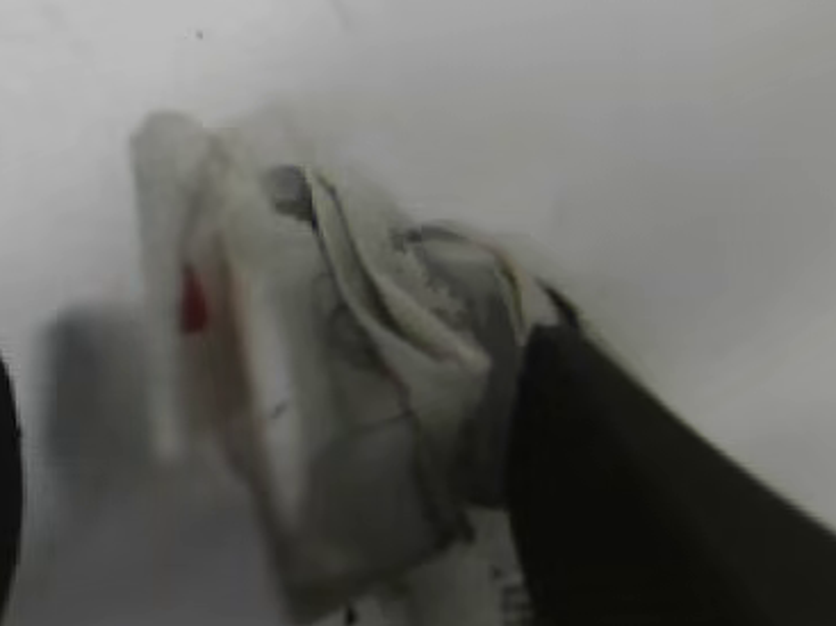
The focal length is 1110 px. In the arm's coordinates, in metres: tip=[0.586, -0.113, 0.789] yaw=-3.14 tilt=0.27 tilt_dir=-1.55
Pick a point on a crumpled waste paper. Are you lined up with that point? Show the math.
Crumpled waste paper: pixel (345, 374)
Where the gripper would land: (271, 429)
Offset right in the image ~ 0.008 m
Offset up in the image ~ 0.007 m
Image right, in the arm's axes = (cos(yaw), sin(yaw)) = (cos(-3.14), sin(-3.14)) = (-1.000, -0.002)
Image up, in the arm's axes = (-sin(yaw), cos(yaw)) = (0.002, -1.000)
Move = offset right * image right + offset up * image up = 0.008 * (-1.000, -0.002) + 0.007 * (0.002, -1.000) = (-0.008, -0.007) m
Target = tip + move = (0.586, -0.113) + (-0.008, -0.007) = (0.578, -0.120) m
Length of the move = sqrt((-0.008)**2 + (-0.007)**2) = 0.011 m
Lined up (within 0.02 m)? 0.011 < 0.02, so yes
